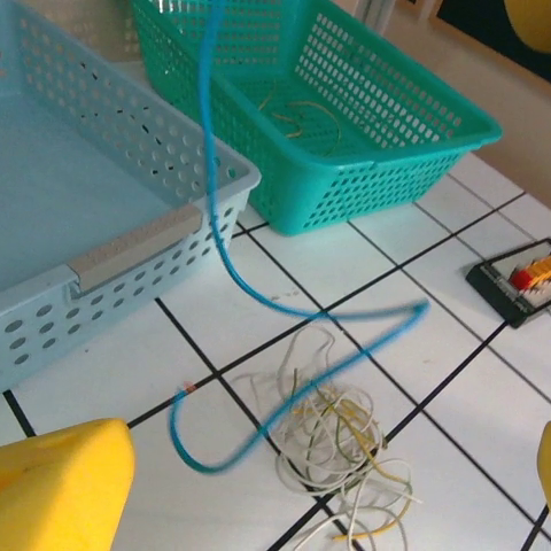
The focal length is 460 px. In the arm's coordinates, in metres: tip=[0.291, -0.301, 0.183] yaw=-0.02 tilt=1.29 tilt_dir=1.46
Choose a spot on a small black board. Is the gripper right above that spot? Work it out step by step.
Small black board: pixel (530, 278)
Going straight down, the gripper lands: below the image
Gap right in the image ≈ 0.238 m
Gap up in the image ≈ 0.262 m
Image right, in the arm's axes = (cos(yaw), sin(yaw)) = (cos(-0.02), sin(-0.02)) = (1.000, -0.020)
Image up, in the arm's axes = (-sin(yaw), cos(yaw)) = (0.020, 1.000)
Move = gap right * image right + gap up * image up = 0.238 * (1.000, -0.020) + 0.262 * (0.020, 1.000) = (0.243, 0.257) m
New position = tip + move = (0.291, -0.301) + (0.243, 0.257) = (0.534, -0.044) m
Length of the move = sqrt(0.243^2 + 0.257^2) = 0.354 m
Lined up (within 0.02 m)? 0.354 >= 0.02, so no
